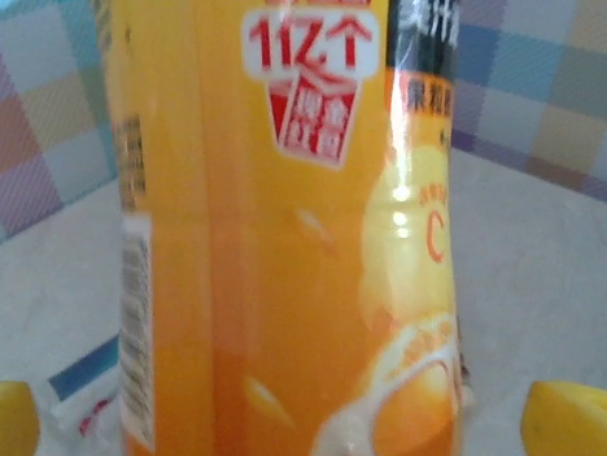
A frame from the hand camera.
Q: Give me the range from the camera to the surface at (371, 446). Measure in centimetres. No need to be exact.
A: 7
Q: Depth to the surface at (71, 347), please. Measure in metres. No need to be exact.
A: 0.53
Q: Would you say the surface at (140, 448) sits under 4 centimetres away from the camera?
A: no
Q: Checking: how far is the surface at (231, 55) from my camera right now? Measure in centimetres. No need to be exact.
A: 6
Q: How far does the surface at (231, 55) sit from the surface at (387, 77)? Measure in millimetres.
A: 21
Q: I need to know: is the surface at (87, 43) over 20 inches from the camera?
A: yes
